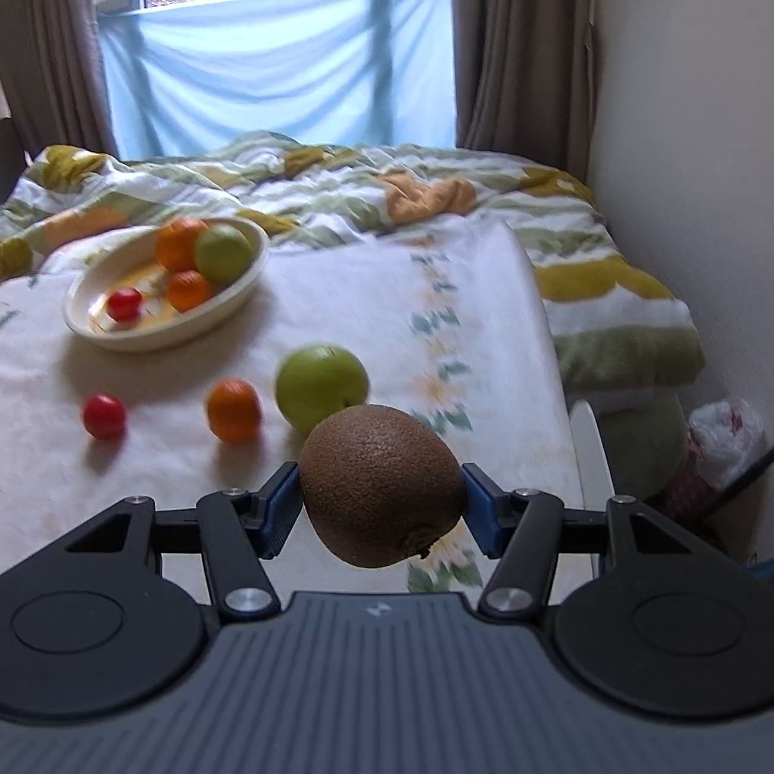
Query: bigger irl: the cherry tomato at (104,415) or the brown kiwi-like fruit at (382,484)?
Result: The brown kiwi-like fruit
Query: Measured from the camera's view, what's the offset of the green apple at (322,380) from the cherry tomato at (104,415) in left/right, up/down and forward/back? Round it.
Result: Right: 6 inches, up: 1 inch and back: 1 inch
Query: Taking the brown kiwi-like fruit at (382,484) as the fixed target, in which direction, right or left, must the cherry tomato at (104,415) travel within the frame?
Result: Right
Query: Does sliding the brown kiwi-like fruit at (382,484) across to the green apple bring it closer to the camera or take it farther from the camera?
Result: Farther
